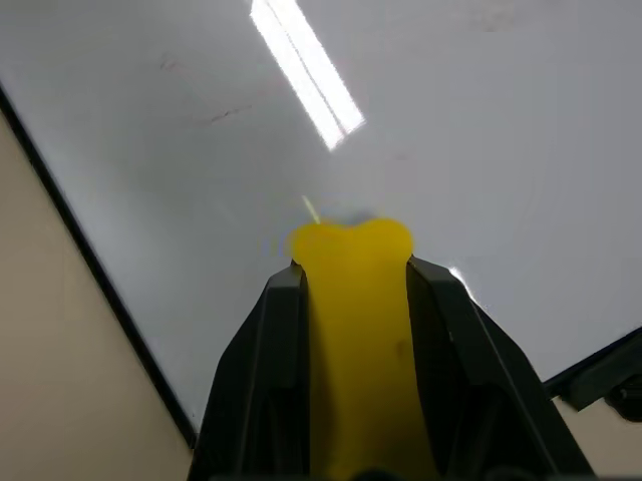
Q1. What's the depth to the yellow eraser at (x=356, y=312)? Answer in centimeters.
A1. 9 centimeters

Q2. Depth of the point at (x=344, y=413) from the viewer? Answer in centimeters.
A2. 8 centimeters

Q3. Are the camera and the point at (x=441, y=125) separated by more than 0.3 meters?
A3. no

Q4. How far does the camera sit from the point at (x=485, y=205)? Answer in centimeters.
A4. 12 centimeters

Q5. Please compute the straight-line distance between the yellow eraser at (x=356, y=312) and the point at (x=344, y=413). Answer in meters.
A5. 0.02 meters

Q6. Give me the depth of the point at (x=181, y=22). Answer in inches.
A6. 5 inches

